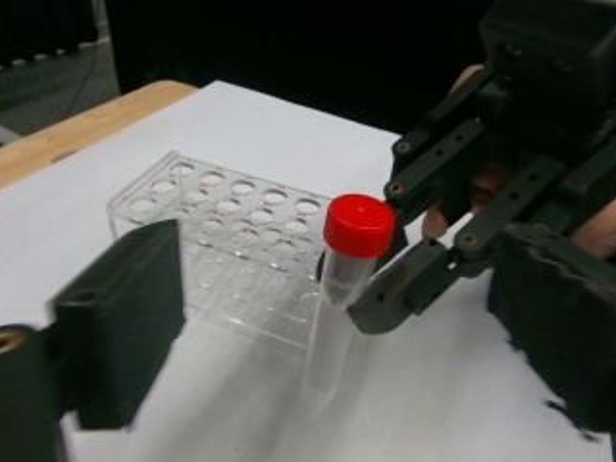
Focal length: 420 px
the red screw cap, width
I need it in cm.
Answer: 2.0 cm
The red screw cap is how far from the camera (cm)?
Answer: 12.4 cm
